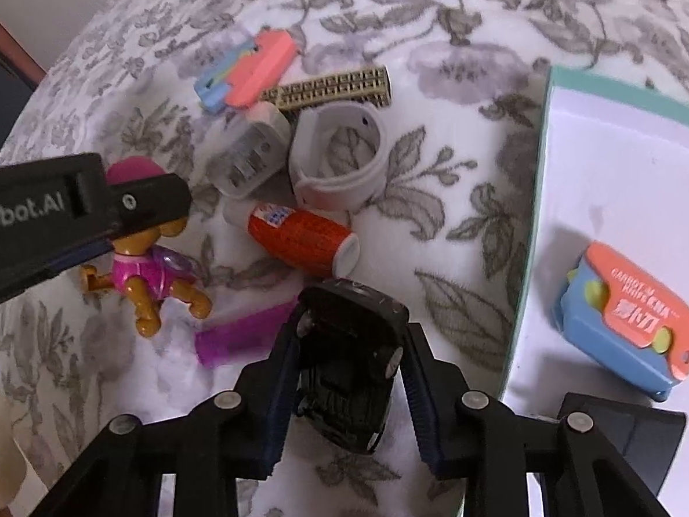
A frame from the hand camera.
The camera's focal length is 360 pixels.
Query: Once the image is turned upside down by a half-turn rotation, is the purple bar on the right or left of the black toy car?
Result: right
Query: If the wrist rolled 180 degrees so the camera is upside down, would the black toy car show up to the right or left of the purple bar?
Result: left
Query: Using the usual image convention with the origin at the top-left corner, which has a greater row index: the orange glue bottle at 303,237 or the black toy car?
Result: the black toy car
Query: Sorting objects by depth in ascending order, with depth measured from the camera, which comes first, the orange glue bottle at 303,237 or the black toy car?
Result: the black toy car
